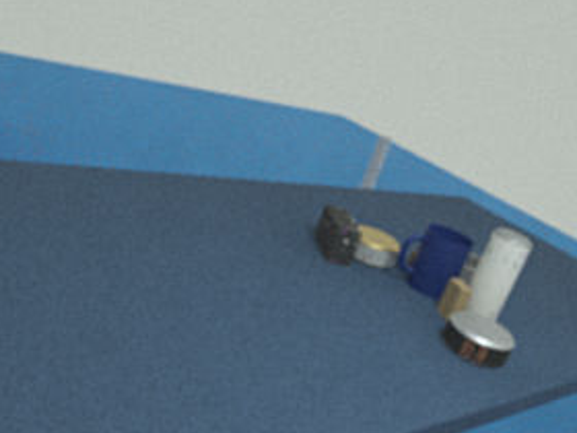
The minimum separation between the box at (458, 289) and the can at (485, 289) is 0.4 inches.
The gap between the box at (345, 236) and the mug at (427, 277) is 2.4 inches.
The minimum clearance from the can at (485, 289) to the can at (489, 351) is 1.4 inches.
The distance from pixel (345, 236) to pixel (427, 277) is 5.2 inches.
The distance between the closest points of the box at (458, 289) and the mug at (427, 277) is 1.3 inches.
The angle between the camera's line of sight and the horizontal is 18 degrees.
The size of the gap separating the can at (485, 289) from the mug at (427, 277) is 1.1 inches.
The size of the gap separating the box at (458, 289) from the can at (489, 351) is 1.0 inches.
